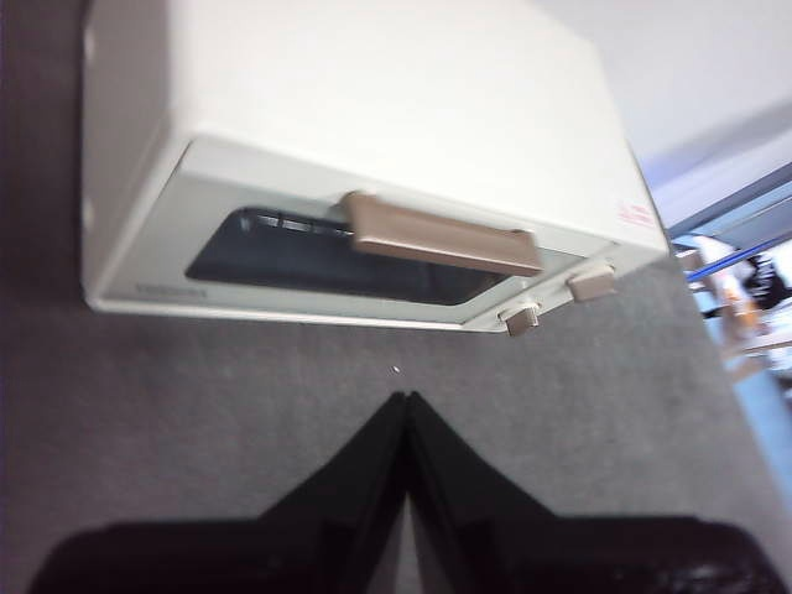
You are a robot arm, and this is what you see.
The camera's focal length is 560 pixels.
| shift to point the jaws at the oven at (373, 136) | 1.7 cm left, 4.9 cm up. |
| TCP to the oven at (373, 136) along tool axis | 17.5 cm. |
